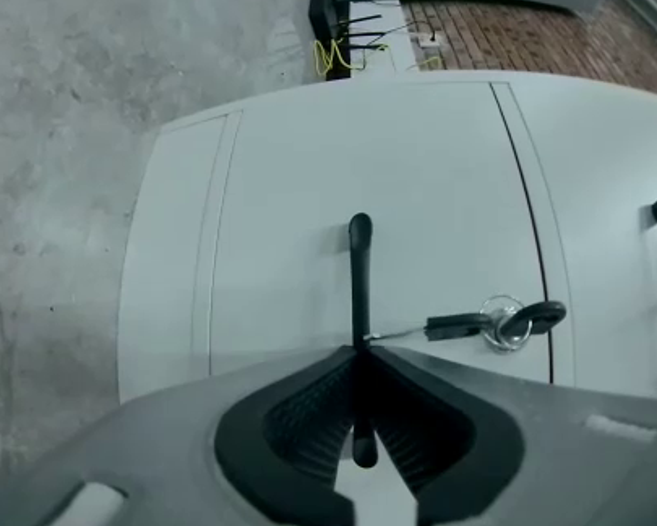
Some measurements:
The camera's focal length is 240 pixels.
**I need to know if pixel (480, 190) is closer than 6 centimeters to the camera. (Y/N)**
N.

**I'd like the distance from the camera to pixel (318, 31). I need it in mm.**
I'd estimate 585 millimeters.

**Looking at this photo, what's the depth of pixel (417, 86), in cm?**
12.5 centimeters or so.

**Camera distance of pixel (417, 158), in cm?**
Somewhere near 11.9 centimeters.

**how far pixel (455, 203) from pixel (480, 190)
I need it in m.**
Close to 0.017 meters.

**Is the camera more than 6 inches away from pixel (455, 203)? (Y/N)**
N.

